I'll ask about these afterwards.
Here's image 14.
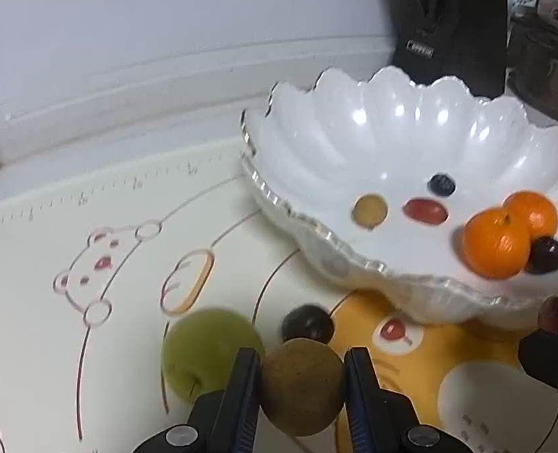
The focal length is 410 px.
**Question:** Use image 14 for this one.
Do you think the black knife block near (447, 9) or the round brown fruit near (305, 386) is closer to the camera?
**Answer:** round brown fruit

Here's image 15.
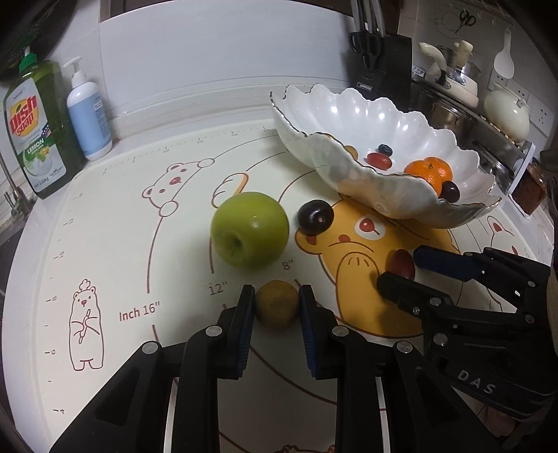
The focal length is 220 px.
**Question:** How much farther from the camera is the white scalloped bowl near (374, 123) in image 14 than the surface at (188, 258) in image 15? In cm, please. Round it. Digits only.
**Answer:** 21

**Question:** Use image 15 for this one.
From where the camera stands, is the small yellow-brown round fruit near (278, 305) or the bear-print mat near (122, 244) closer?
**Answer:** small yellow-brown round fruit

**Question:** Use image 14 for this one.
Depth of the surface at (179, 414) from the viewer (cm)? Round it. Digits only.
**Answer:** 18

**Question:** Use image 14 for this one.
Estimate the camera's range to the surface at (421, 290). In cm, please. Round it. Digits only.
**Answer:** 17

